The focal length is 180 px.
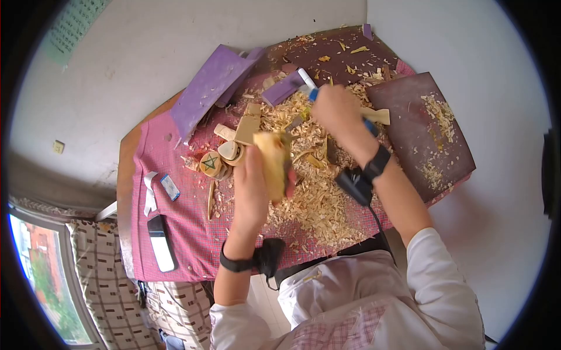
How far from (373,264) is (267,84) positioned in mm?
517

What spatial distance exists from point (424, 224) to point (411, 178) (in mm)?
102

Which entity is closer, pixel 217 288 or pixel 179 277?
pixel 217 288

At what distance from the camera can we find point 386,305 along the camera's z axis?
18.4cm

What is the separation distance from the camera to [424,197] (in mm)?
275

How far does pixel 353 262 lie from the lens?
39.5cm

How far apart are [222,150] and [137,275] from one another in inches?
20.30

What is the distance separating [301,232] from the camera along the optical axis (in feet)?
1.026

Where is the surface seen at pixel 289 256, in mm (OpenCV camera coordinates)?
(12, 152, 307)

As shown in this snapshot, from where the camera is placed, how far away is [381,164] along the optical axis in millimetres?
237

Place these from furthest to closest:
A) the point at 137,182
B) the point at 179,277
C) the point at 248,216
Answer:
the point at 137,182
the point at 179,277
the point at 248,216

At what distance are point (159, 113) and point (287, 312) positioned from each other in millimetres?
789

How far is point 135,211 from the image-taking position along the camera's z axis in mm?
420

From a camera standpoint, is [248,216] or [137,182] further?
[137,182]

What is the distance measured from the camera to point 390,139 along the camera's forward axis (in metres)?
0.313

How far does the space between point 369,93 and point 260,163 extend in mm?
289

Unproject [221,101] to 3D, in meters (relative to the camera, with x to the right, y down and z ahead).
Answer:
(-0.145, -0.171, 0.386)

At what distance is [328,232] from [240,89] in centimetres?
40.1

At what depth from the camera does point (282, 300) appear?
0.424 m

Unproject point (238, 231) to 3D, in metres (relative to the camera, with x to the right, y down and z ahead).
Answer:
(-0.054, 0.072, 0.211)

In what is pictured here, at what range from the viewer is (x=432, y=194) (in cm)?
27.2

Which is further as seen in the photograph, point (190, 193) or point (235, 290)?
point (190, 193)

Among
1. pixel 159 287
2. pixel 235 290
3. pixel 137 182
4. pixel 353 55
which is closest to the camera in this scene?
pixel 235 290
